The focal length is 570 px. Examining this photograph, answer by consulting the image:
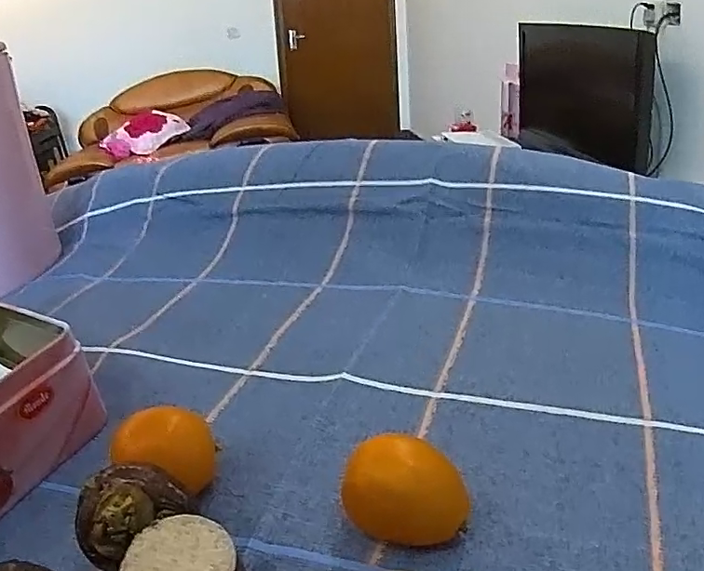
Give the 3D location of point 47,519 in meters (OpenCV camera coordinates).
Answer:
(-0.122, 0.083, 0.188)

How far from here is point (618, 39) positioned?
4.530 feet

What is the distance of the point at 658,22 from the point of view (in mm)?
1366

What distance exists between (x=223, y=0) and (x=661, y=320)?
4.300 metres

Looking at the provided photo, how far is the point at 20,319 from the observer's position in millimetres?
263

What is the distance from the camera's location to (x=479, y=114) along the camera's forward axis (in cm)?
297.2

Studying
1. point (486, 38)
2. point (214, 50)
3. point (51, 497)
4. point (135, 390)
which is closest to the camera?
point (51, 497)

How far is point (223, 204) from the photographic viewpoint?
421 millimetres

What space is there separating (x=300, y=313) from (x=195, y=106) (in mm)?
3661

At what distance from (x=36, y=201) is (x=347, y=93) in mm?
4093

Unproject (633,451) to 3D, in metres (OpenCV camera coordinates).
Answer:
(0.107, 0.059, 0.192)

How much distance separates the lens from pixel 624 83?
4.609 feet

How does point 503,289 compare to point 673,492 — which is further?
point 503,289

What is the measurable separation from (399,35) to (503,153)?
4.265m

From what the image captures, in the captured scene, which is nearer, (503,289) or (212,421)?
(212,421)

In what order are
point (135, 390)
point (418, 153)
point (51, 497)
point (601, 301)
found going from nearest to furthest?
1. point (51, 497)
2. point (135, 390)
3. point (601, 301)
4. point (418, 153)

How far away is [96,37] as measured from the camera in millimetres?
3699

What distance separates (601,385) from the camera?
232 millimetres

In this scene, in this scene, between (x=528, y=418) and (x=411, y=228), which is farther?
(x=411, y=228)

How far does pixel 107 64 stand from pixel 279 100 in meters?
1.429

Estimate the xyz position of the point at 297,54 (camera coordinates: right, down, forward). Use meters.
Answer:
(-0.425, -1.781, 4.089)

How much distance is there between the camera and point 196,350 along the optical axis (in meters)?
0.289

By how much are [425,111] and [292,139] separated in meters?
1.115
